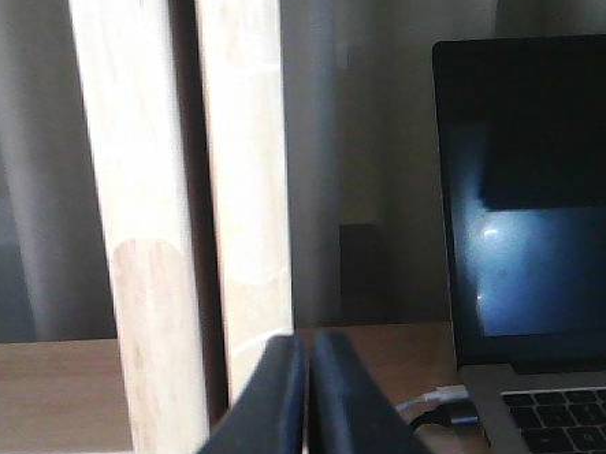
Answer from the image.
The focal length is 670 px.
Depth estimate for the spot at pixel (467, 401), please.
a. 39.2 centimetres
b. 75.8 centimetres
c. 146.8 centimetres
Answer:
a
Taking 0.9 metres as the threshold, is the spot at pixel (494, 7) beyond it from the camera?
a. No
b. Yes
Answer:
a
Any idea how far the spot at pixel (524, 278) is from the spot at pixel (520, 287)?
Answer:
0.7 centimetres
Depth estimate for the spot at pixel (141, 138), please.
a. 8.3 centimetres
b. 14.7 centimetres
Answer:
b
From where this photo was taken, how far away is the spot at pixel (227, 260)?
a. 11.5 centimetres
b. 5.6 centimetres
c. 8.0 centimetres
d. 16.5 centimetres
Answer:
d
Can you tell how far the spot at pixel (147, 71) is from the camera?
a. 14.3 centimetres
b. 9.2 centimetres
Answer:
a
